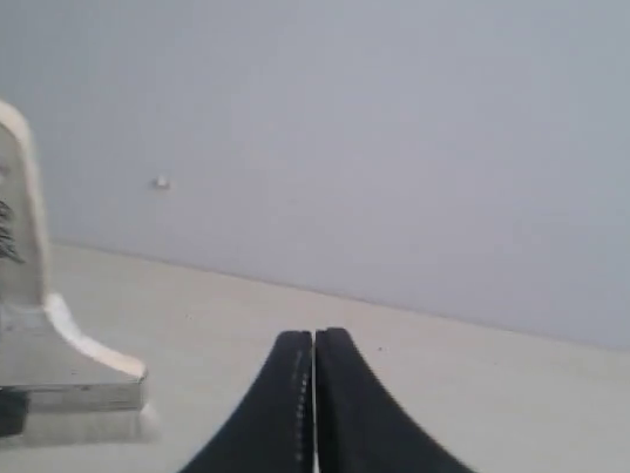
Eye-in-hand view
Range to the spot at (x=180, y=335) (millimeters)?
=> The spot at (x=180, y=335) sits about 670 mm away.
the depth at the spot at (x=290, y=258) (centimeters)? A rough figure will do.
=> 68 cm from the camera.
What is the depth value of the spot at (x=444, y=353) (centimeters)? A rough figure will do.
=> Roughly 63 cm from the viewpoint.
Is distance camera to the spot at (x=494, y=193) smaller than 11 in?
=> no
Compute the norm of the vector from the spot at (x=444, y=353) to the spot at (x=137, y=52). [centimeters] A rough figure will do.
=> It's about 44 cm.
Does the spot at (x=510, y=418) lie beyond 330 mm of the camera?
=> yes
